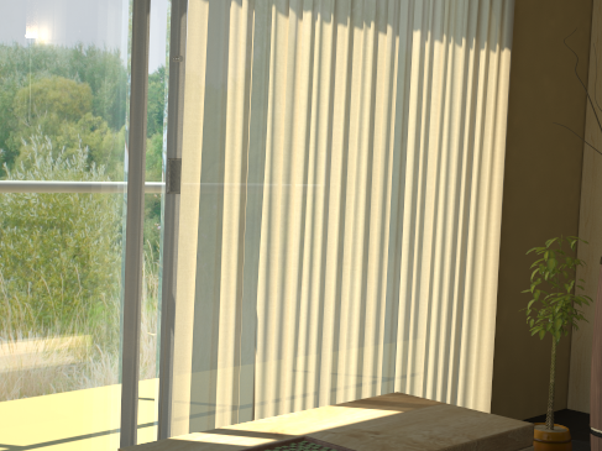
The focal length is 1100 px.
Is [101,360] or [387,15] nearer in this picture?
[101,360]

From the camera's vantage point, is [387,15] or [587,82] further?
[587,82]

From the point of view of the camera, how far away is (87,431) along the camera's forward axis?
3.41 m

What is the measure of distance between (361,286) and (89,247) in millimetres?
1090

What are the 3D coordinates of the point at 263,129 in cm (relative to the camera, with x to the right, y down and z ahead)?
(-12, -31, 357)

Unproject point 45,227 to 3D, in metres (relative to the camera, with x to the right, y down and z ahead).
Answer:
(-0.76, 0.01, 3.25)

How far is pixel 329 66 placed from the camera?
379 cm

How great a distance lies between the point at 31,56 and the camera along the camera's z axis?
3170mm

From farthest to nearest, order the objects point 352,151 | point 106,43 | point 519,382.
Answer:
point 519,382 > point 352,151 > point 106,43

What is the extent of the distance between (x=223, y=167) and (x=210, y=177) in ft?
0.17

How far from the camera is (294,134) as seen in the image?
12.0 feet

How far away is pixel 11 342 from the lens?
10.5 ft

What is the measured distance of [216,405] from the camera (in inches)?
138

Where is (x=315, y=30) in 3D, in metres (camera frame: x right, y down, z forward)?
(0.05, -0.66, 3.70)

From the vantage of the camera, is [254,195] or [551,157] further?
[551,157]

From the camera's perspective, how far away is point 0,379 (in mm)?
3175

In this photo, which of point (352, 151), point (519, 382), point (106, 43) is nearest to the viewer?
point (106, 43)

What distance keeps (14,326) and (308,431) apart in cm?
92

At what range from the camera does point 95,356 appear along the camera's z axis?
3.41 m

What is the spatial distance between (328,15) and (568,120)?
171cm

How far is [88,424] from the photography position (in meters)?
3.41

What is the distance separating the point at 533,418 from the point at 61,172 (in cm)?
267

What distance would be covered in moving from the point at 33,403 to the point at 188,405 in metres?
0.48
